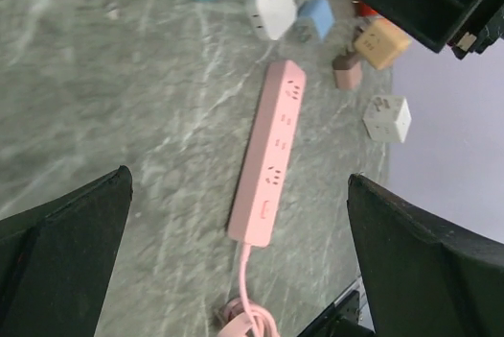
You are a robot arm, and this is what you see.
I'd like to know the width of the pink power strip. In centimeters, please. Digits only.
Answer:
4.8
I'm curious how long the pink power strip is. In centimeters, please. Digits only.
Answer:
19.9
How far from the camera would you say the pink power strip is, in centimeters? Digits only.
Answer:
39.0
